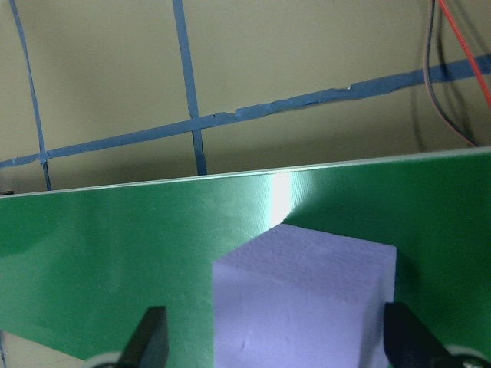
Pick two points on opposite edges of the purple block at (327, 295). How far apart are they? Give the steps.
Actual size ≈ 7.8 cm
Endpoints: (212, 295), (393, 295)
Apparent size = 393 − 212 = 181 px
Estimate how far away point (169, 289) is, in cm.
24.1
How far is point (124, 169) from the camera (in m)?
0.351
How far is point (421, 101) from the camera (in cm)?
20.4
